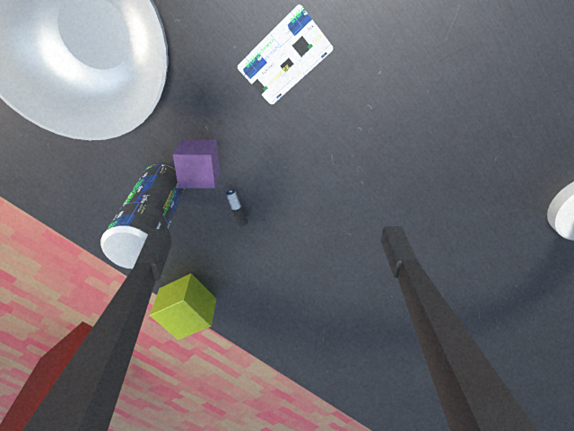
What is the distance between the camera and the card at (285,55)?
380 millimeters.
Pick the farther one: pixel (30,78) or the battery at (236,206).
The battery at (236,206).
Compute the depth of pixel (59,368) in camera coordinates.
1516 millimeters.
Please tell me the depth of the cube at (196,162) as seen from the camera.
402 millimeters.
Judging by depth only, is pixel (366,10) nearer to the viewer than the block at (184,307)? Return a boolean.
True
Not the pixel distance, the real one: how far is pixel (59,368) from the bowl at (69,60)?
1562 millimeters.
Given pixel (473,289) and the can at (142,215), return the one closer to the camera.
The can at (142,215).
